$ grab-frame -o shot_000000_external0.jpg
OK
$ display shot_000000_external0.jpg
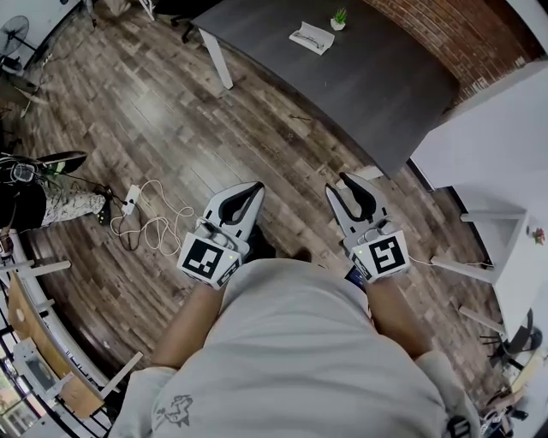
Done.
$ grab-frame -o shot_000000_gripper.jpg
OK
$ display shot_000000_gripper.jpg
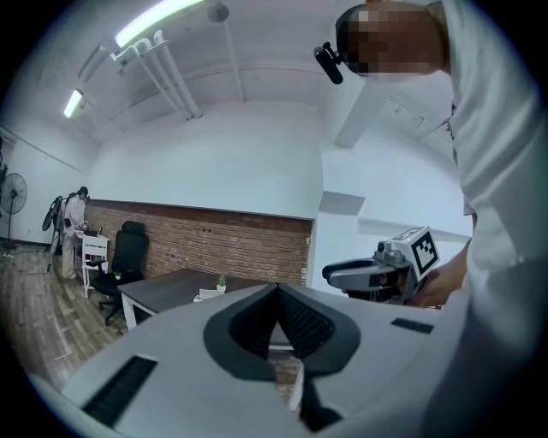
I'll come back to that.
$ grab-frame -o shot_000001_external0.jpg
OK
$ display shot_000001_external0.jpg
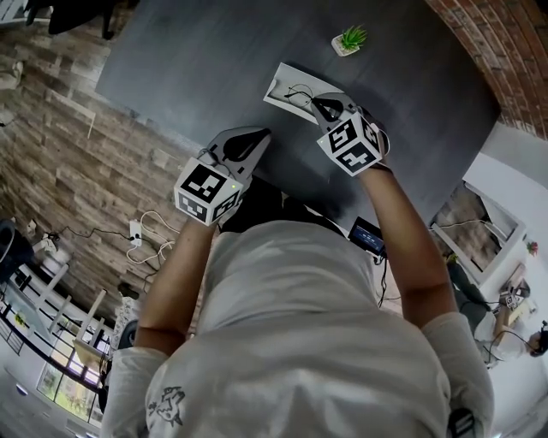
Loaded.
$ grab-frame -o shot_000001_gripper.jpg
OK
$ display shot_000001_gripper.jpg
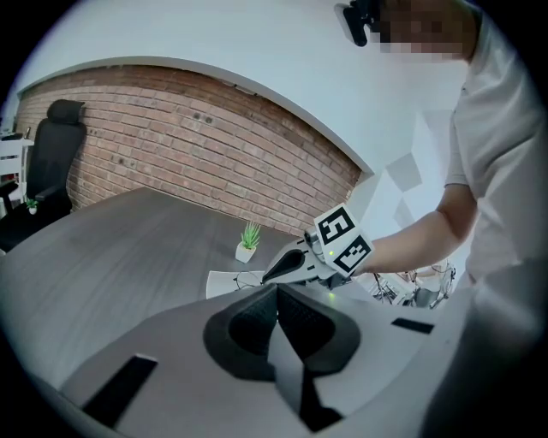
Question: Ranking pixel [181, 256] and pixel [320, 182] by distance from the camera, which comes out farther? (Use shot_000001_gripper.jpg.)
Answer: Pixel [320, 182] is the more distant one.

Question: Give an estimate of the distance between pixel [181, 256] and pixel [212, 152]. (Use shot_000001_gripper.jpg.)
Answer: Roughly 557 mm.

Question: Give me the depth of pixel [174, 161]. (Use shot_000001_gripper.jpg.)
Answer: The camera is 562 mm from pixel [174, 161].

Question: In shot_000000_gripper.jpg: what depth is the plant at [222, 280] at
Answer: 874 mm or so.

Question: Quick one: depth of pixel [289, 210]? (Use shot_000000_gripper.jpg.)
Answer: Close to 1215 mm.

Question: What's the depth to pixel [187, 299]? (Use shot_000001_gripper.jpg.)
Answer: About 198 mm.

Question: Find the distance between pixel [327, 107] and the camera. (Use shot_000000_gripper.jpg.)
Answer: About 1178 mm from the camera.

